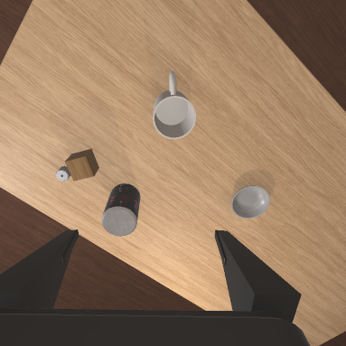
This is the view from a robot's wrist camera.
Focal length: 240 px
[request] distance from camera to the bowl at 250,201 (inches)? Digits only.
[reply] 24.0
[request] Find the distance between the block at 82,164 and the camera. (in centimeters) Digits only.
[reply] 49.4
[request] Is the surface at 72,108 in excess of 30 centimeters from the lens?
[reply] Yes
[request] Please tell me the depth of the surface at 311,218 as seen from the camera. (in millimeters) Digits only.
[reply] 644
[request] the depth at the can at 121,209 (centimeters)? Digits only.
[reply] 47.4
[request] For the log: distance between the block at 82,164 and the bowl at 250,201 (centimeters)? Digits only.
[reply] 40.8
